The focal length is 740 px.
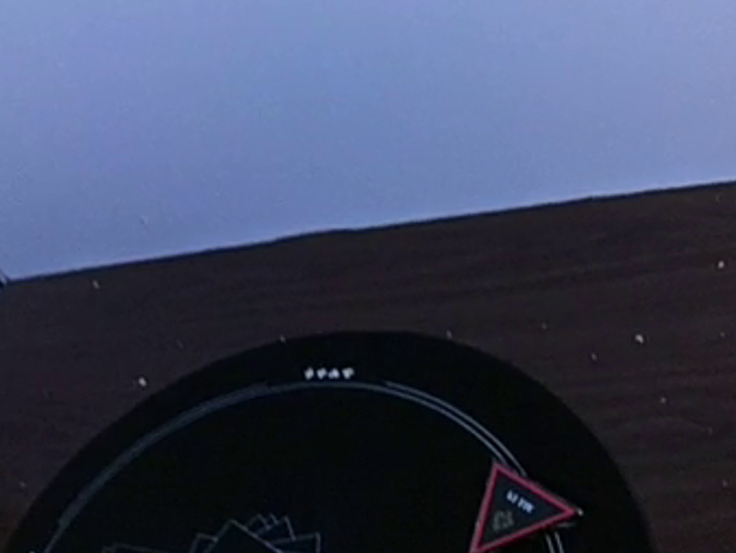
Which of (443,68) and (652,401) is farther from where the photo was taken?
(443,68)

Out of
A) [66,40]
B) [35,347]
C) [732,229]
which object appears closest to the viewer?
[732,229]

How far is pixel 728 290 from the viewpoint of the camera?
1.486ft

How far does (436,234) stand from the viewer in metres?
0.627

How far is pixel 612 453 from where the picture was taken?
1.312ft

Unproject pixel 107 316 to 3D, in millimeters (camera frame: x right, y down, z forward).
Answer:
(-267, 42, 729)

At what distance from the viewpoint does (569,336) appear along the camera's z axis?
0.481 meters

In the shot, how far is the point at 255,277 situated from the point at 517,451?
0.335 m

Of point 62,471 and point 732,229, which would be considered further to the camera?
point 62,471

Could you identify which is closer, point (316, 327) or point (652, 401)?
point (652, 401)

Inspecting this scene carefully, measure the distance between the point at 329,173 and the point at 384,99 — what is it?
95mm

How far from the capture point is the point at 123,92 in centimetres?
66.3

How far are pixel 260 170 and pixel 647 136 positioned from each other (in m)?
0.346

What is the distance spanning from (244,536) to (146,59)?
41.6 centimetres

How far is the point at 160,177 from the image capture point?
720 millimetres

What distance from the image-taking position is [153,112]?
0.668 metres

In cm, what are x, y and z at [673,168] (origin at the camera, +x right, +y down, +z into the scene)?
(24.4, -8.7, 55.2)

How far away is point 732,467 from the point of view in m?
0.360

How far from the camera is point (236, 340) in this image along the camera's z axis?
0.619m

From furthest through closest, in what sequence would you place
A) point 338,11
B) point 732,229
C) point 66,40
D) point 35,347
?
point 35,347
point 66,40
point 338,11
point 732,229

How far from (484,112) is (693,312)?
0.231m

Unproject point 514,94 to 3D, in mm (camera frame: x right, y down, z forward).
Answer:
(112, -141, 554)

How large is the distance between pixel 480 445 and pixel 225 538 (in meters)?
0.177
